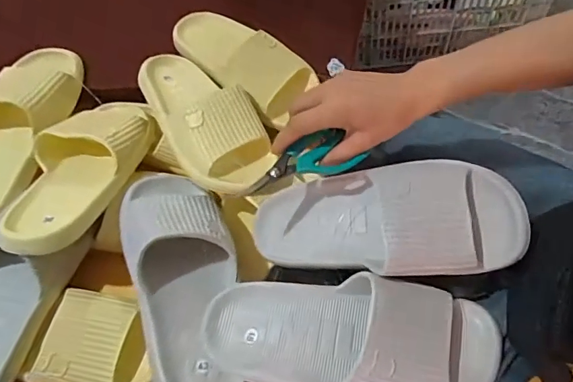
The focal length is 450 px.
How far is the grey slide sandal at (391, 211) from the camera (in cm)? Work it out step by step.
Endpoints: (252, 228), (530, 219)
True size ≈ 27.3 cm
Apparent size = √((530 - 252)² + (228 - 219)²) = 278 px
Distance = focal length · true size / apparent size = 450 · 27.3 / 278 = 44.2 cm
